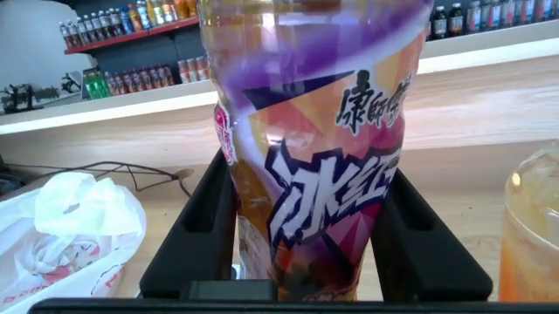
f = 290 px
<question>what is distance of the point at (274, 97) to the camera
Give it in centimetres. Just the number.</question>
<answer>6.7</answer>
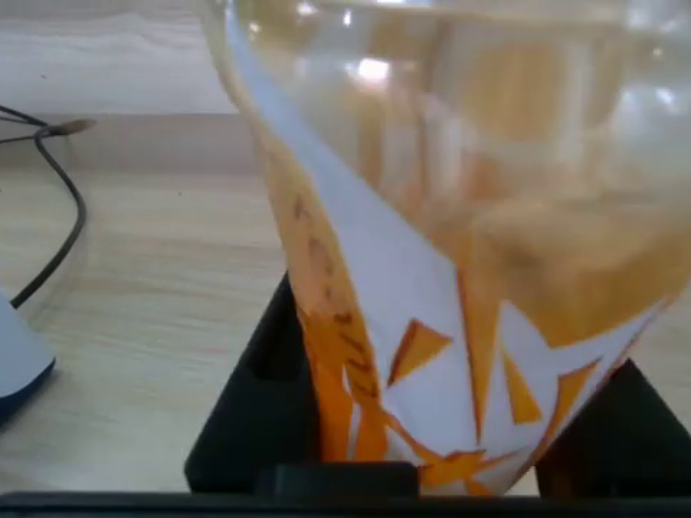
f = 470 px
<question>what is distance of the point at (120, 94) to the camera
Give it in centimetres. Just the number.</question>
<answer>55.7</answer>
